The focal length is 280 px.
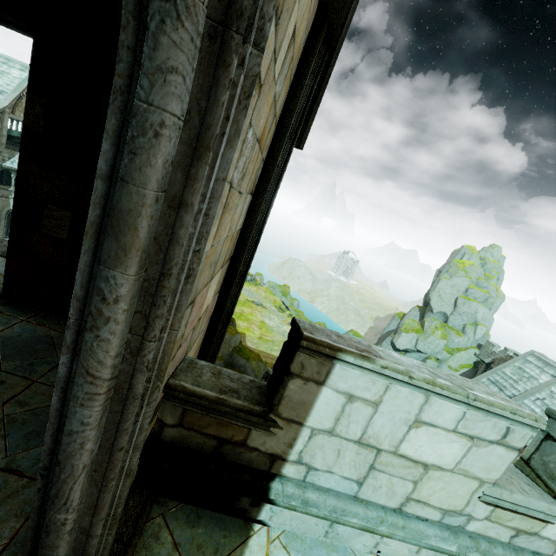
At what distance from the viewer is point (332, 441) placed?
240 centimetres

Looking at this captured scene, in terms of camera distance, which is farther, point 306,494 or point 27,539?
point 306,494

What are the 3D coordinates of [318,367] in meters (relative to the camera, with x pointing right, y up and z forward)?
(0.32, -0.71, 2.21)

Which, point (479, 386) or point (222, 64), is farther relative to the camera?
point (479, 386)

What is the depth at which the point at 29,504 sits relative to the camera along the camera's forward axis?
2.20 meters

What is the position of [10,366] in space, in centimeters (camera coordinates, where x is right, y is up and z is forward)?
(-313, -103, 325)

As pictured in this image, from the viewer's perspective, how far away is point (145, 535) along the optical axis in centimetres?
228

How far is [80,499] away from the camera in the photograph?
1.55 meters

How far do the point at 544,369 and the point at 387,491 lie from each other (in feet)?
112

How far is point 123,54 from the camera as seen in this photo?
39.6 inches

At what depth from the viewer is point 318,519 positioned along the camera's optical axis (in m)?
2.65

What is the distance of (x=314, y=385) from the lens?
2256mm

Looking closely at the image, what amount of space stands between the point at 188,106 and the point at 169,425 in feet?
7.75

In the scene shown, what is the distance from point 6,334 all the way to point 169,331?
12.2 feet

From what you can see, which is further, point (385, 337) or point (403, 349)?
point (385, 337)

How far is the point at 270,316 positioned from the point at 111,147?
141ft

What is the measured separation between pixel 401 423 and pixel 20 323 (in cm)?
497

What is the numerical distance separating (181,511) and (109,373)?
2.09m

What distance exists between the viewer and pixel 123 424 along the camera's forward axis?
1456mm

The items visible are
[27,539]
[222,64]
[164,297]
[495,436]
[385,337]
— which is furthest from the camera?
[385,337]

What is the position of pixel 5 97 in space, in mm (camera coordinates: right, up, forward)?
(-30248, 20021, 30875)

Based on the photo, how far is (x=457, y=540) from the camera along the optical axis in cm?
258

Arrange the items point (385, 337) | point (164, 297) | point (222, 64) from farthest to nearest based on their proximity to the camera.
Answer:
point (385, 337), point (164, 297), point (222, 64)
